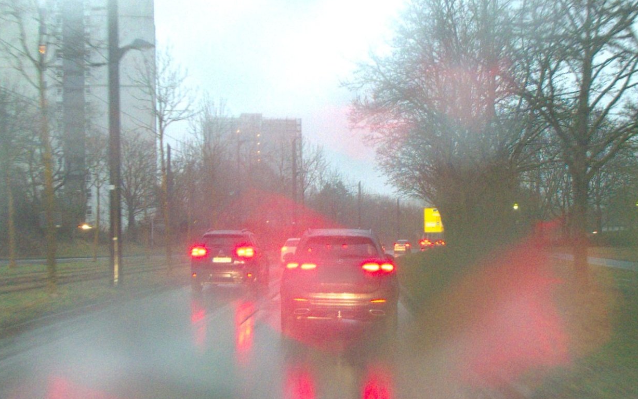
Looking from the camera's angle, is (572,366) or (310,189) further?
(310,189)

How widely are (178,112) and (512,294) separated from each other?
1415 centimetres

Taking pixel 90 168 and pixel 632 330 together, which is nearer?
pixel 632 330

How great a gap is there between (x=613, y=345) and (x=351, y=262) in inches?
155

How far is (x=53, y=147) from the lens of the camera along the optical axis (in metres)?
17.9

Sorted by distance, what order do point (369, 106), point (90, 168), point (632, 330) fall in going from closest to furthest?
point (632, 330)
point (369, 106)
point (90, 168)

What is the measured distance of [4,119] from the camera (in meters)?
38.3

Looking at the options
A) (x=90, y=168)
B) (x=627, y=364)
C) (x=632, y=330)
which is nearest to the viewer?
(x=627, y=364)

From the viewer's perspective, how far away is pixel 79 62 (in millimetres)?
18002

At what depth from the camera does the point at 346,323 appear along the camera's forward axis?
1219cm

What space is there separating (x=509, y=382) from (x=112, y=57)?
16.6m

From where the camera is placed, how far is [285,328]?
12.2 meters

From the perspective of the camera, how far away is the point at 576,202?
65.8 ft

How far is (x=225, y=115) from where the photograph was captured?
3812 centimetres

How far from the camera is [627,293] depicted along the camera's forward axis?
746 inches

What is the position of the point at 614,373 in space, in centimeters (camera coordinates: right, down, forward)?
(290, 163, 816)

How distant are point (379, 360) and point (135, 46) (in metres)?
13.0

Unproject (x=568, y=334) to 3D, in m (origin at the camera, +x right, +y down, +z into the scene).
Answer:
(3.21, 1.66, 10.75)

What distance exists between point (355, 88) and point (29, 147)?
1709 cm

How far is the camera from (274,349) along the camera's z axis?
12138mm

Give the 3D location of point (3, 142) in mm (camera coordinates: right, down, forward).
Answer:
(-14322, -2449, 38290)

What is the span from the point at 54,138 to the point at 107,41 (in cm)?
242

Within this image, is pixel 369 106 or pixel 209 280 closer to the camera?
pixel 209 280
